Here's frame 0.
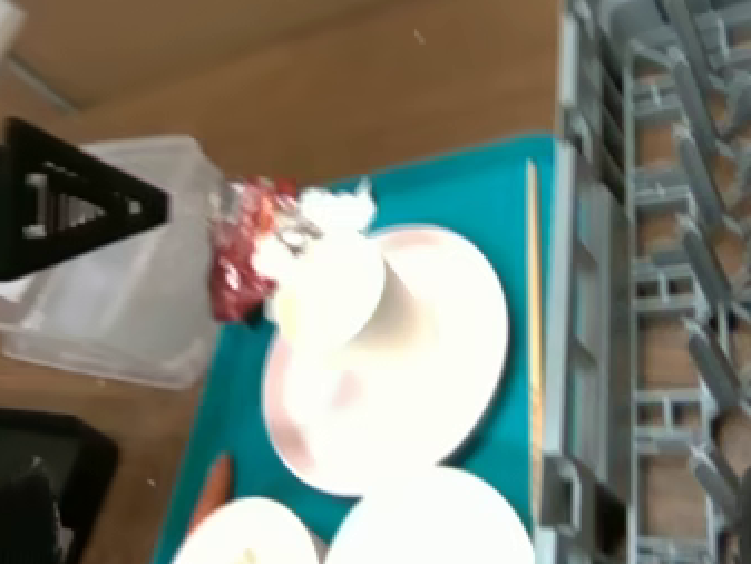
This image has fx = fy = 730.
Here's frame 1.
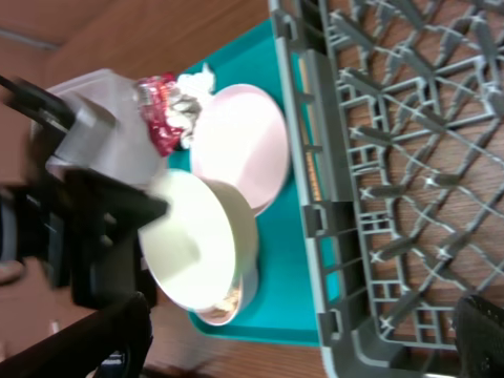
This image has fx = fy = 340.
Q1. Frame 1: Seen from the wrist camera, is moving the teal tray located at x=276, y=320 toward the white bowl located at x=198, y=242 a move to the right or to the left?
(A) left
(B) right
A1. A

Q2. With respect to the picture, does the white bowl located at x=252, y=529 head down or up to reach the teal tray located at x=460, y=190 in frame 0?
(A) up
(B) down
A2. A

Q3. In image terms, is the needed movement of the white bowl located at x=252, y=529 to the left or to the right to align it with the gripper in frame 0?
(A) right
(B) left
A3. A

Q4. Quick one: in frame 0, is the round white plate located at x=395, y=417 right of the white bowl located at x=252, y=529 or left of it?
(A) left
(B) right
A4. B

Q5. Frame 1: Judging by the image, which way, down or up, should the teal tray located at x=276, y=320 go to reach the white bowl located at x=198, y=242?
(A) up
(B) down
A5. A

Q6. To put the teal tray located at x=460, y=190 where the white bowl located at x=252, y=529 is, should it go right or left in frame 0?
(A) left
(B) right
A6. A

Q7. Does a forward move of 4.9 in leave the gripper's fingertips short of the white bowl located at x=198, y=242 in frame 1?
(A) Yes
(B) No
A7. A

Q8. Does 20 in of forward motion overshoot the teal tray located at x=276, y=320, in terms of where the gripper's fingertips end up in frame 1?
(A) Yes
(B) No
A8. A

